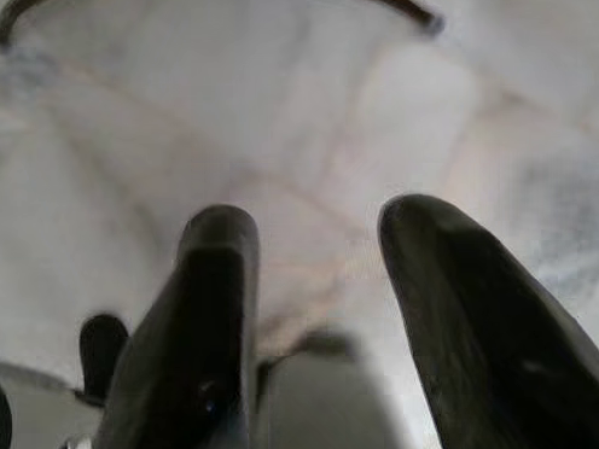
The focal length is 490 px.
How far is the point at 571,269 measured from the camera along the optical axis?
624 mm

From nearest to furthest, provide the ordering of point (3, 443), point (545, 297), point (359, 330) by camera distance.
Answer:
point (545, 297) → point (3, 443) → point (359, 330)

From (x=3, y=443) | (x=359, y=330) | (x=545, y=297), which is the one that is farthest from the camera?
(x=359, y=330)

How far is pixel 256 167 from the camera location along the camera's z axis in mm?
659

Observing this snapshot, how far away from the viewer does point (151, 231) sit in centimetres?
65.6

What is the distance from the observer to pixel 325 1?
673 mm

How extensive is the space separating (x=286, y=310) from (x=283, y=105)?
0.28 m

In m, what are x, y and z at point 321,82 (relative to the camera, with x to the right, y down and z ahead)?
(0.030, -0.192, 0.665)

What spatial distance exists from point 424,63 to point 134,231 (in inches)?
17.77

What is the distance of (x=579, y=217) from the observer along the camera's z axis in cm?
62.9

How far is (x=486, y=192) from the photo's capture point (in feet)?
2.10

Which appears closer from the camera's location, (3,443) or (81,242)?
(3,443)

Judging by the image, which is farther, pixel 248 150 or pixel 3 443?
pixel 248 150

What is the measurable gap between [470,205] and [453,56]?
201mm

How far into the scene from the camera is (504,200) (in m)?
0.64

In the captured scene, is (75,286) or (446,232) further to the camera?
(75,286)

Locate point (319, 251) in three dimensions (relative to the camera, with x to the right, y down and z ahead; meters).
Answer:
(0.025, 0.036, 0.643)

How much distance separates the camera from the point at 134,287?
0.65m

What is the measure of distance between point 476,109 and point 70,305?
1.979 feet

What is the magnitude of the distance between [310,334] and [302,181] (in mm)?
200

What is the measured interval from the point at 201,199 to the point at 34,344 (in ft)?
0.99

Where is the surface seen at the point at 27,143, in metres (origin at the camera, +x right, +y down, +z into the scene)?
(-0.393, -0.117, 0.677)

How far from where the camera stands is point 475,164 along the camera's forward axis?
2.111ft
